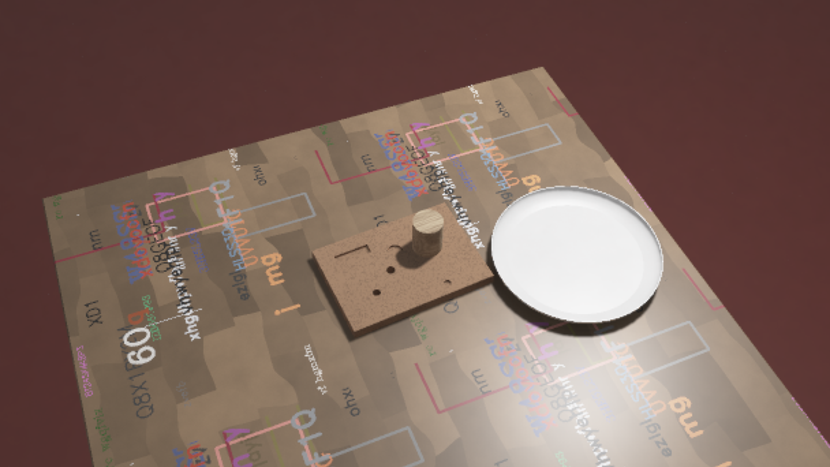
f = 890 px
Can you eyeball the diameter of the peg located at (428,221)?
3.7 cm.
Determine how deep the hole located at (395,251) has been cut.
0.3 cm.
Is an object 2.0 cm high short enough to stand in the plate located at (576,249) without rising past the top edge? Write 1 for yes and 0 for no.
0
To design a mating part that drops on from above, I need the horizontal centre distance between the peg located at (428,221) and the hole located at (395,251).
4.0 cm.
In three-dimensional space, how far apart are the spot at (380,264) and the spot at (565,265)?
22.6 cm.
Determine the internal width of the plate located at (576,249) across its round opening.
20.7 cm.
